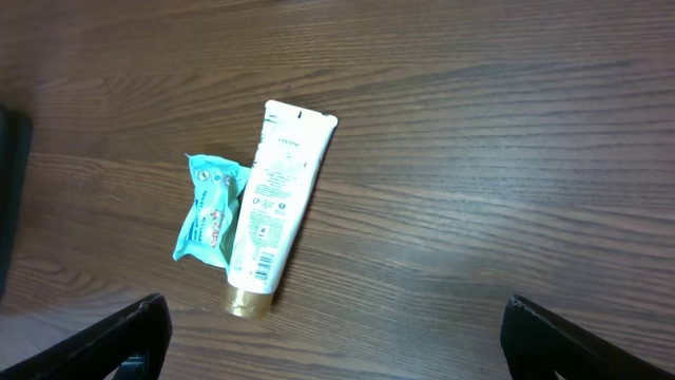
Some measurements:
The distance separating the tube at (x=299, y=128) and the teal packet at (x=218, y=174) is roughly one hundred three millimetres.
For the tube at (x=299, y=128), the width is sixty millimetres.
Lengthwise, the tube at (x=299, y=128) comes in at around two hundred twelve millimetres.
